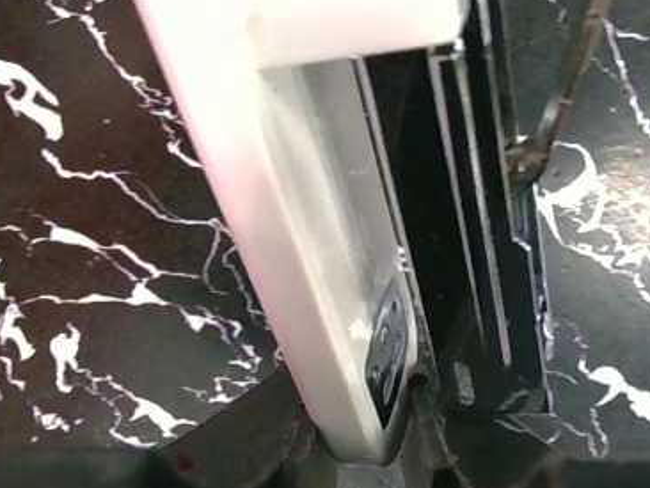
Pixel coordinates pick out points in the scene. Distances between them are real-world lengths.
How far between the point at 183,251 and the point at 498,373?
0.500 ft

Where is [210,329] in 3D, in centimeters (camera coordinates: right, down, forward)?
(-3.9, 2.9, 24.1)

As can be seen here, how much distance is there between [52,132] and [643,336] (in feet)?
0.69

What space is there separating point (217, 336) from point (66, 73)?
0.10 metres

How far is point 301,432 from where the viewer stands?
9.2 centimetres

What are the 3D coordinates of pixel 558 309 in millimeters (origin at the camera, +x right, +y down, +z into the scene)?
(78, 22, 227)

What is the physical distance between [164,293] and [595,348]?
0.15 metres

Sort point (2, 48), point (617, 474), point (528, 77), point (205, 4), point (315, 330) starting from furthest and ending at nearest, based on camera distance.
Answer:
point (2, 48) → point (528, 77) → point (315, 330) → point (205, 4) → point (617, 474)

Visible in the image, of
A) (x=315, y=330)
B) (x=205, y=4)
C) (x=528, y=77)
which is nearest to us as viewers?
(x=205, y=4)

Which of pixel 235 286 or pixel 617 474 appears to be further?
pixel 235 286

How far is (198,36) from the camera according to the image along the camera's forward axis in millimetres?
66

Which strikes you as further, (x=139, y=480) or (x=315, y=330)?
(x=315, y=330)

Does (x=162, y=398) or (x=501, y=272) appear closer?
(x=501, y=272)

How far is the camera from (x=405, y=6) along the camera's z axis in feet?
0.21

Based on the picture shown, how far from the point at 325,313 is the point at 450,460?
2.3 cm

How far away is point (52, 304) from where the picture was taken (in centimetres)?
24.7

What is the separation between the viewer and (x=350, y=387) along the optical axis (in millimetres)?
94

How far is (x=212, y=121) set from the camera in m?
0.07

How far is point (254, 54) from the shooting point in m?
0.07

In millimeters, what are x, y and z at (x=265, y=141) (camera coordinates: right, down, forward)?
(-6, -11, 72)

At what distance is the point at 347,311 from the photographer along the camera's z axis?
0.09 metres

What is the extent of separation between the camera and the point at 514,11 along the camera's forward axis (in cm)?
22.1

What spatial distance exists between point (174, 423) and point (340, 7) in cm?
20.6
